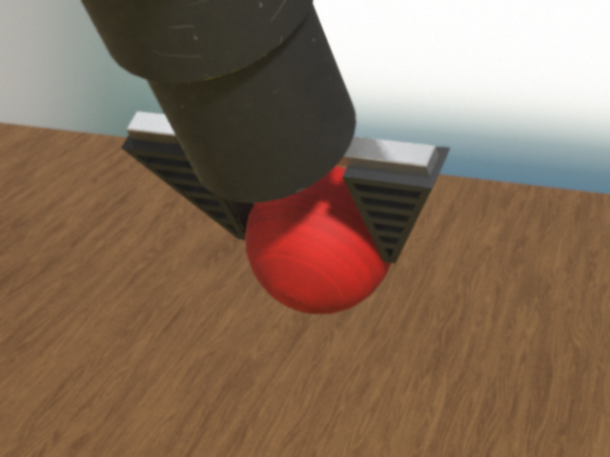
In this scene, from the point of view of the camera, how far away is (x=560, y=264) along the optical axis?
3874 mm

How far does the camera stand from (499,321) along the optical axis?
347.0cm

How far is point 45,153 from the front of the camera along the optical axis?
454.8 centimetres

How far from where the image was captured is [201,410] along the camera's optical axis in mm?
2926

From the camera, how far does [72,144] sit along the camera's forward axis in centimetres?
466.6

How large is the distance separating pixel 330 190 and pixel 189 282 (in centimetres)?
303.9

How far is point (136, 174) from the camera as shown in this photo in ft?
14.432

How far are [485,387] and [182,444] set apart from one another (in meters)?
0.673

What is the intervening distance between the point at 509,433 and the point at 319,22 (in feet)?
8.133

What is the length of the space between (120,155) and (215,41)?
4.153 metres

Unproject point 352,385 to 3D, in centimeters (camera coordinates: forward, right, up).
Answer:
(308.3, 9.4, -31.2)

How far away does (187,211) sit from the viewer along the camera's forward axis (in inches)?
161.32

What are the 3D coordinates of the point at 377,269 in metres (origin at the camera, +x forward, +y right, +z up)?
(0.570, 0.027, -0.015)

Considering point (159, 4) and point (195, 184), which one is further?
point (195, 184)

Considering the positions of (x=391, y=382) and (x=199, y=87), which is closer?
(x=199, y=87)

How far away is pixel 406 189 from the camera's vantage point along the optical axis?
1.709 feet

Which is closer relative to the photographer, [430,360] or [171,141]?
[171,141]

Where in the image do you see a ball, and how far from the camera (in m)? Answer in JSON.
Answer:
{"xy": [315, 248], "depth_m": 0.558}
